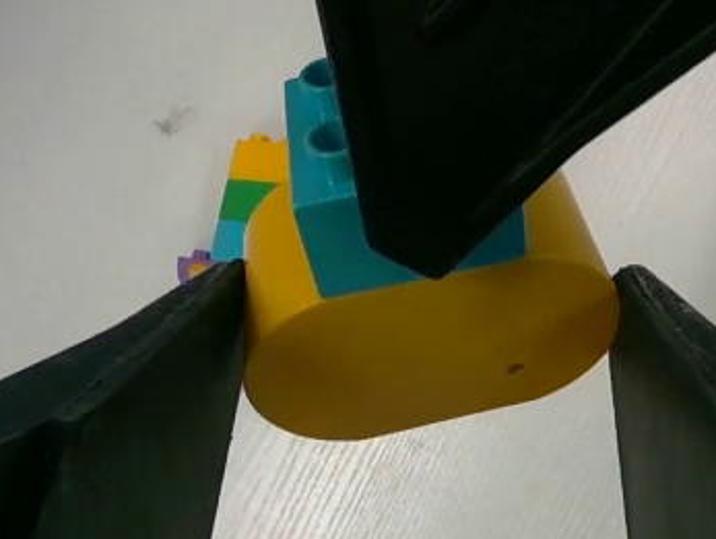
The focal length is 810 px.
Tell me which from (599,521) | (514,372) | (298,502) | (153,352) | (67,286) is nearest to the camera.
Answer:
(153,352)

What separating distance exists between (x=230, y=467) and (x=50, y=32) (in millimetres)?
266

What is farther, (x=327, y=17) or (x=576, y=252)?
(x=576, y=252)

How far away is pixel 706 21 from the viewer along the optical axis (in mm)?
76

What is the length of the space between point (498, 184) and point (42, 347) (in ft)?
1.241

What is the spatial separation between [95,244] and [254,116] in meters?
0.105

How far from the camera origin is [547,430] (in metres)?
0.338

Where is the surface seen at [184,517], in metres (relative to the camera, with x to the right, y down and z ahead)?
(-0.024, 0.035, 0.121)

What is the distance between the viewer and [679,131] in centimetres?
34.0

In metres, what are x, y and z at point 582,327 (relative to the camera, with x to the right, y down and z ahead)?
(0.036, 0.009, 0.128)

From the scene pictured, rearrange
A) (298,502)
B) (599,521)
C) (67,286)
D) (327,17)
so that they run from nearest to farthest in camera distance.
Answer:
(327,17)
(599,521)
(298,502)
(67,286)

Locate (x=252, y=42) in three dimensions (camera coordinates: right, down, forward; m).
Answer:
(-0.054, -0.119, 0.421)

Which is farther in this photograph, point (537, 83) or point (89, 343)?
point (89, 343)

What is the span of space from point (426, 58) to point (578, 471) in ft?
0.926

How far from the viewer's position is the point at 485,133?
0.089 metres

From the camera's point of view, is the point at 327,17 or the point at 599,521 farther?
the point at 599,521

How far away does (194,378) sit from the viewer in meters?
0.123

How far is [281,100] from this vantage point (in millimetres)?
409

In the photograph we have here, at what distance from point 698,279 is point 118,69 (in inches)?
12.52

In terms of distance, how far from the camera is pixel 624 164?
1.134ft

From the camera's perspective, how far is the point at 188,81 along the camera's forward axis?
0.429m

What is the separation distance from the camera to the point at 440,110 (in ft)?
0.286

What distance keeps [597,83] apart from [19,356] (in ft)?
1.320
